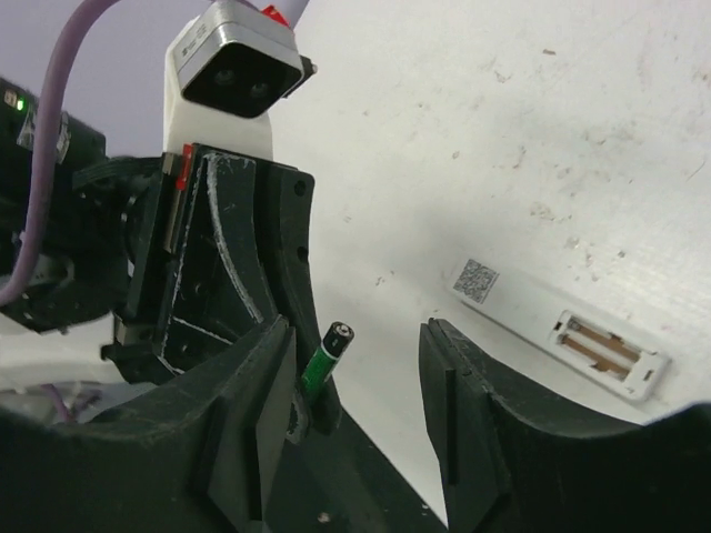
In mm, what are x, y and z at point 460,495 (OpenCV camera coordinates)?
(21, 46, 95)

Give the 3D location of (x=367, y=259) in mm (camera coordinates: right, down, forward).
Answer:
(11, -7, 454)

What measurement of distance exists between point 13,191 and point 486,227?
30.6 centimetres

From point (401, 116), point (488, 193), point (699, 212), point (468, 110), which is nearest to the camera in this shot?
point (699, 212)

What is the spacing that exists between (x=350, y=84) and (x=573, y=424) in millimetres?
531

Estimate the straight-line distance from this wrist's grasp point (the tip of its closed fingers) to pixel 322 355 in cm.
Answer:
4.3

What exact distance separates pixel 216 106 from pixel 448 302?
23.8cm

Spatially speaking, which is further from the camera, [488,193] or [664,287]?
[488,193]

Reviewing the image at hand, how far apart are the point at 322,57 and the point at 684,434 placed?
2.056 ft

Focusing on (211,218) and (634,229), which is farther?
(634,229)

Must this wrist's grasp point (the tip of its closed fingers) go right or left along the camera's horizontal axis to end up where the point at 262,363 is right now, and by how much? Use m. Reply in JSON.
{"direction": "left", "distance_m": 0.021}

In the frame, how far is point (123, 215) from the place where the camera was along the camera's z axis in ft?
0.83

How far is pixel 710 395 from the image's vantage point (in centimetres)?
26.0

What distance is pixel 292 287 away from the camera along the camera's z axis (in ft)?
0.71

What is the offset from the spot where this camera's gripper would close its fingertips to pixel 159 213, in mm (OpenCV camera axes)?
(-86, -41, 64)

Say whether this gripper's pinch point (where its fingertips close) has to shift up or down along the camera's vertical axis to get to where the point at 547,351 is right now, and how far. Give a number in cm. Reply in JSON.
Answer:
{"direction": "down", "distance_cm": 3.8}

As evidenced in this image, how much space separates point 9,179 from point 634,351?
0.35 metres

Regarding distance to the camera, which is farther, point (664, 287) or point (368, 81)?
point (368, 81)

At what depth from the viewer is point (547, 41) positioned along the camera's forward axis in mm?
392

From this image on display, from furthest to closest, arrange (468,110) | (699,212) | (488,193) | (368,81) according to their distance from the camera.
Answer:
(368,81), (468,110), (488,193), (699,212)

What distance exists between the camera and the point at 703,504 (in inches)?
1.29

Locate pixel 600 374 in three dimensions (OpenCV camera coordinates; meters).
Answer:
(0.148, 0.065, 0.287)

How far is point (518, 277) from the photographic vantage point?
331mm

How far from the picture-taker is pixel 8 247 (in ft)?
0.97

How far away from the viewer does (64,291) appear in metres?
0.28

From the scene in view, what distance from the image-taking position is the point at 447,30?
470 millimetres

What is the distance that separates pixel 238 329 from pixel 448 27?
0.40 m
